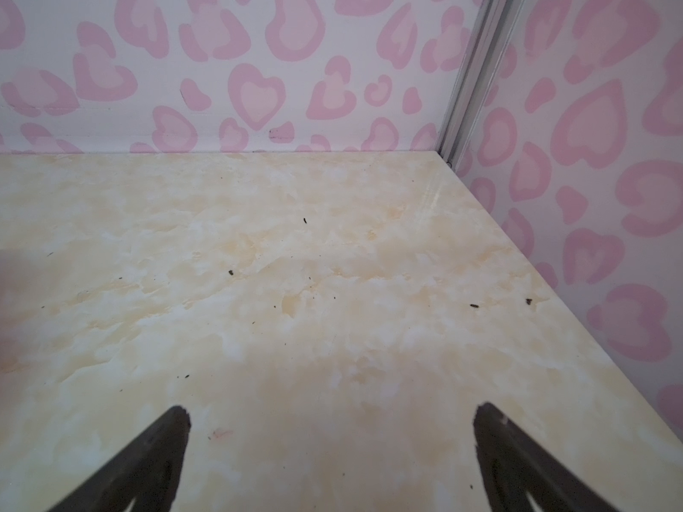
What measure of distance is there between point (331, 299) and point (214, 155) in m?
0.26

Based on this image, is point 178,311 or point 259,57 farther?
point 259,57

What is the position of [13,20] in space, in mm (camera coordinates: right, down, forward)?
(-340, -229, 282)

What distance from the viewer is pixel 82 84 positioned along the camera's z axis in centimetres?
32.8

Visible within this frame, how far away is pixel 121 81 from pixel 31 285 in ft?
0.82

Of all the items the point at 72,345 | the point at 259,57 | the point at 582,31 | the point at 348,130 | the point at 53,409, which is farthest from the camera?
the point at 348,130

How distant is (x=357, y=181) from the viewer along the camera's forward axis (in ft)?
1.20

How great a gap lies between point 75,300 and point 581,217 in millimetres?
466

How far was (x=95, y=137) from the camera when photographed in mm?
367

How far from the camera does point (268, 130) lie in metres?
0.41

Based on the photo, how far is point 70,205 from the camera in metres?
0.28

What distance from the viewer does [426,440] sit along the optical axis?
17.6 cm

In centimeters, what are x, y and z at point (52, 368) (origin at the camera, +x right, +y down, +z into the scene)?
(-18.5, 6.7, 17.6)

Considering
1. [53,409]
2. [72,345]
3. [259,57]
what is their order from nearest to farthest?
[53,409] < [72,345] < [259,57]

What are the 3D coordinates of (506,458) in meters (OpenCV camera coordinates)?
(0.044, 0.050, 0.079)

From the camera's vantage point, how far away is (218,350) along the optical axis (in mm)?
198

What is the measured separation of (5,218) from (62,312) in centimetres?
14.4

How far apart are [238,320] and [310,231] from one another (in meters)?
0.11

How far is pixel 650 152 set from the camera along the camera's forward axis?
25.4 centimetres

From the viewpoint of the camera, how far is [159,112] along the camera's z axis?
36.5 centimetres

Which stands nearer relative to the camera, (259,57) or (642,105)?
(642,105)

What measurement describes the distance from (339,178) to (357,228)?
0.09 metres

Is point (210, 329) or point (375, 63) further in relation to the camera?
point (375, 63)
